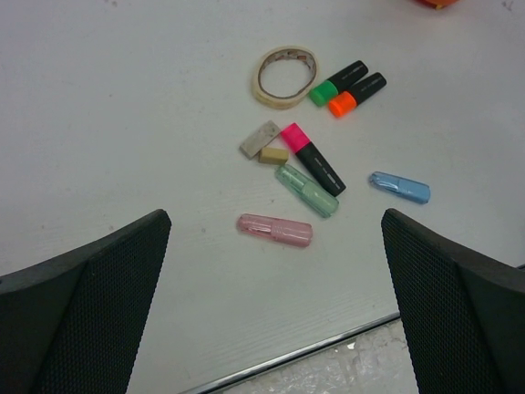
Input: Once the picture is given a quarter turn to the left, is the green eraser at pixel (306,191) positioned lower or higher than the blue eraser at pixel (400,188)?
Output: lower
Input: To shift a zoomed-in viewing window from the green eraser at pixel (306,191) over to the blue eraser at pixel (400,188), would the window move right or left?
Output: right
